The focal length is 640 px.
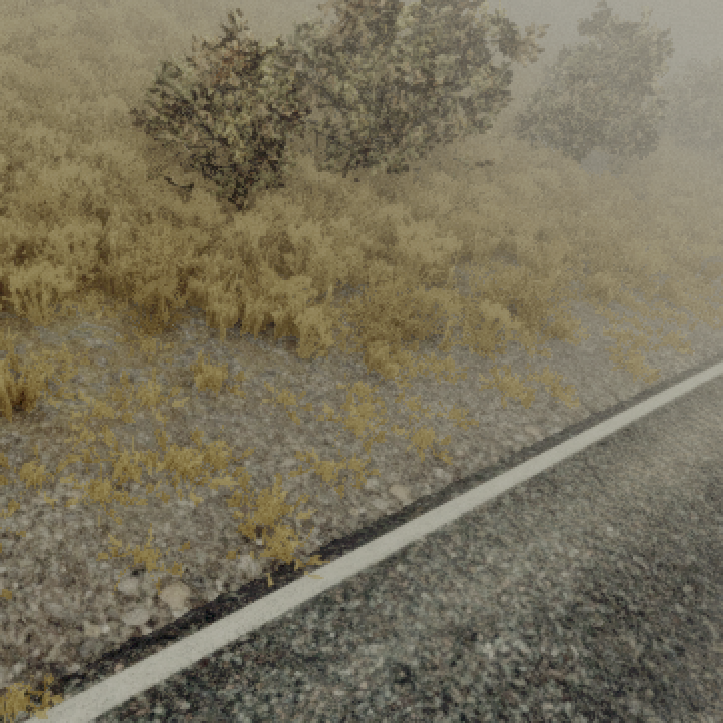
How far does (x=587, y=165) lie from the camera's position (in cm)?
2192

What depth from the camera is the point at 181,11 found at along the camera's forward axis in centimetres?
1597

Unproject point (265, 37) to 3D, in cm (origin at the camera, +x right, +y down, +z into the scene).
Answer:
(-243, -767, 1643)

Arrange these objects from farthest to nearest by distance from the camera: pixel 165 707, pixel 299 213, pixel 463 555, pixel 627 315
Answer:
1. pixel 627 315
2. pixel 299 213
3. pixel 463 555
4. pixel 165 707

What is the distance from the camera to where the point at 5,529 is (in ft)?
12.6

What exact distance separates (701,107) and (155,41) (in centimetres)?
2419

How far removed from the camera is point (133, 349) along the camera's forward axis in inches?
224

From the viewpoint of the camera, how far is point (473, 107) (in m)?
13.3

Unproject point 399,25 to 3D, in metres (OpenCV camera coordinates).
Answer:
(0.46, -4.72, 10.04)

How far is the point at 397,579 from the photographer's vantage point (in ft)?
15.2

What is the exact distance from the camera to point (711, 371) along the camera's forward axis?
10.6 metres

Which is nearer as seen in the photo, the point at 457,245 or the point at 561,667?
the point at 561,667

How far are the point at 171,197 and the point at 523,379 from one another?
15.9ft

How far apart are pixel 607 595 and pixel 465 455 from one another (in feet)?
5.93

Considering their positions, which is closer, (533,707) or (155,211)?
(533,707)

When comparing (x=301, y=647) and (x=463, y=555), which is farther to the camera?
(x=463, y=555)

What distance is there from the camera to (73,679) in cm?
319

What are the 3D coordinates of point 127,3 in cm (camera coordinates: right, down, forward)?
(-497, -737, 1397)

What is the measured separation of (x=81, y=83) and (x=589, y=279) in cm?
889

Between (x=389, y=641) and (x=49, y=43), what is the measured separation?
412 inches

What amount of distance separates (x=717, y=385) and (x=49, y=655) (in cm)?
987

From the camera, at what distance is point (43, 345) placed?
5.38 m

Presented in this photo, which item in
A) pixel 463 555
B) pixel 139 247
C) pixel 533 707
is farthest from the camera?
pixel 139 247
